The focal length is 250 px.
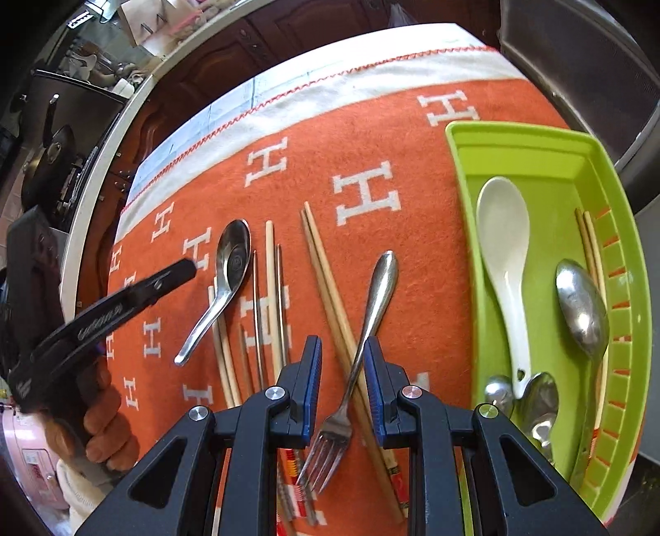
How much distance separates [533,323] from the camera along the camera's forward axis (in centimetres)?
11.5

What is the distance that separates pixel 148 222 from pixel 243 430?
35.6cm

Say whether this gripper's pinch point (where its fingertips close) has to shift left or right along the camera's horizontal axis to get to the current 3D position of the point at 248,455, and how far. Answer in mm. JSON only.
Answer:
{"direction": "left", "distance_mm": 25}

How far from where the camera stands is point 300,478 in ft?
0.458

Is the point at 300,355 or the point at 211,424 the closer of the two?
the point at 211,424

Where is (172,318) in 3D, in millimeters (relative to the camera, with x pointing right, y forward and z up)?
(-172, 216, -36)

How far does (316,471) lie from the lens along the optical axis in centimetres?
13.8

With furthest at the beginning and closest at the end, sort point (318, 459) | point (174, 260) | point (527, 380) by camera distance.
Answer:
point (174, 260) > point (318, 459) > point (527, 380)

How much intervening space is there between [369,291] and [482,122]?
0.122m

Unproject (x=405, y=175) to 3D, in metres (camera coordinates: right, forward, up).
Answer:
(0.045, 0.162, 0.076)

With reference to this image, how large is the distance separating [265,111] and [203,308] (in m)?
0.225

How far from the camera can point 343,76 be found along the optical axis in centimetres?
20.8

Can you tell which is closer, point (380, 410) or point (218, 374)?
point (380, 410)

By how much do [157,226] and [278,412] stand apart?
31.4cm

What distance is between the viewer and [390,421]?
0.073 meters

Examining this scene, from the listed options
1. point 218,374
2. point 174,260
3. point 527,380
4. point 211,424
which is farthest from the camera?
point 174,260

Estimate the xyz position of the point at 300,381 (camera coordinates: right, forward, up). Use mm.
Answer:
(-15, 88, -36)

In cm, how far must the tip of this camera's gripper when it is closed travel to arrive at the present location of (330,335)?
2.9

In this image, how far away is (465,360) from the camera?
127mm

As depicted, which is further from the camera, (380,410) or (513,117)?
(513,117)

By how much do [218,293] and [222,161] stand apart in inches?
6.22

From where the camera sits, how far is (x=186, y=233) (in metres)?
0.232

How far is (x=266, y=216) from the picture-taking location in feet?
0.640

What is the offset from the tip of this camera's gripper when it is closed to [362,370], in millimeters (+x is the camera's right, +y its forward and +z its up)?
(12, 15, -15)

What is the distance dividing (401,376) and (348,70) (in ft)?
0.978

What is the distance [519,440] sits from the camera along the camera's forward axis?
5.2cm

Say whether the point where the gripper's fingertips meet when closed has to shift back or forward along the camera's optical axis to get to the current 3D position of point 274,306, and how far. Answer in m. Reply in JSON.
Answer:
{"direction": "forward", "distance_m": 0.044}
